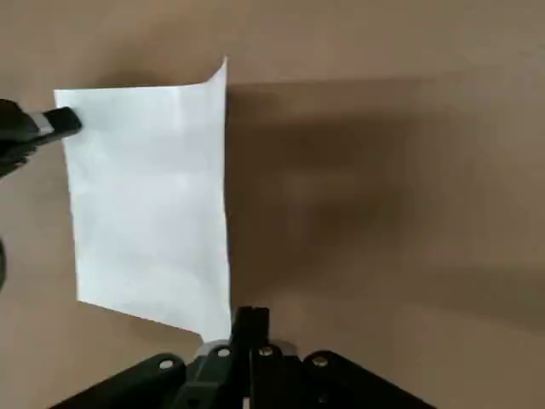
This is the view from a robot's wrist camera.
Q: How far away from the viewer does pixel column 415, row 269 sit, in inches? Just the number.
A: 7.7
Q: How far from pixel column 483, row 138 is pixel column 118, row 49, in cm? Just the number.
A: 26.1
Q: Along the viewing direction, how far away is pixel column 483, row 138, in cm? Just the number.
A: 16.3
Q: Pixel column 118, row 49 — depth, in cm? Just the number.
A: 25.8
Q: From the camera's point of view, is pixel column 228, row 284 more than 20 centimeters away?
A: Yes
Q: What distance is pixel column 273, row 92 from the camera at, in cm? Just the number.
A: 20.8
